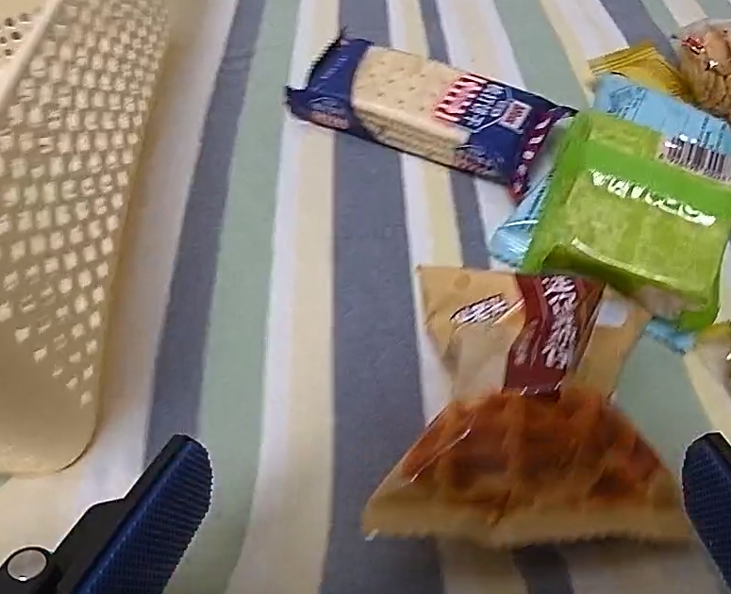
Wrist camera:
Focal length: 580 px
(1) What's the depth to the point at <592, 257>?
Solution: ~16.8 centimeters
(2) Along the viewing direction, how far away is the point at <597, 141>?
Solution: ~17.9 centimeters
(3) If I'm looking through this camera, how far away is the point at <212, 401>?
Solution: ~18.6 centimeters
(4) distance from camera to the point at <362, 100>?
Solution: ~23.5 centimeters
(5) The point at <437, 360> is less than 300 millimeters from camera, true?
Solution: yes
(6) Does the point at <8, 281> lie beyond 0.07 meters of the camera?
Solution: yes
